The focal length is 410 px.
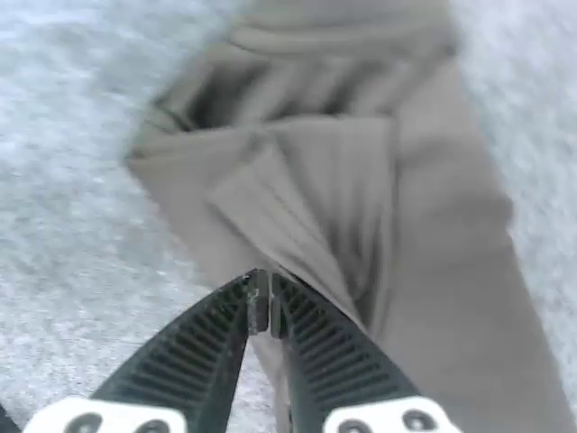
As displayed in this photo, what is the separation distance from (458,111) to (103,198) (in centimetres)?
14.9

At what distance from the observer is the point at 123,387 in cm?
8.2

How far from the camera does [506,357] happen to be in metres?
0.199

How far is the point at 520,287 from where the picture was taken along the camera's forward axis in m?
0.187

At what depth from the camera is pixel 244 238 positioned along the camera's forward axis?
0.170 metres

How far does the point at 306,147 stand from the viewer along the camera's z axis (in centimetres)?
15.7

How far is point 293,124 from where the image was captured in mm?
154

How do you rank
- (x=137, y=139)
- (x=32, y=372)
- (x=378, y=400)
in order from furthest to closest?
(x=32, y=372) → (x=137, y=139) → (x=378, y=400)

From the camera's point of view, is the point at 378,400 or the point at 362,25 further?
the point at 362,25

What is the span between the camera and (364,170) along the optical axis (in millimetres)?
160

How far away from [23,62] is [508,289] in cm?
22.0

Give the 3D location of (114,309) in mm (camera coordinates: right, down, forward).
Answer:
(-90, 46, 201)

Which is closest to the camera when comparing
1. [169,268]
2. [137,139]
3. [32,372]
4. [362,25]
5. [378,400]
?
[378,400]

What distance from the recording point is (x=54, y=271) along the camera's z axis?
19.2 cm

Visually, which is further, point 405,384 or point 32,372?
point 32,372

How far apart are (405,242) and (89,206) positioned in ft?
0.450

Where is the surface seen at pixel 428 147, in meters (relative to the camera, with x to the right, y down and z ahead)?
(0.050, -0.027, 0.156)

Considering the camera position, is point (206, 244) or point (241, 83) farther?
point (206, 244)

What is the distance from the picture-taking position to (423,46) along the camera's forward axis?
0.483 feet

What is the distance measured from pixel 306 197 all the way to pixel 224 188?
3.3 centimetres

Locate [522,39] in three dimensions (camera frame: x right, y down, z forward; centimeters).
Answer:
(8.2, -6.5, 14.9)

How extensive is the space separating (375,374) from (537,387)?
167 millimetres
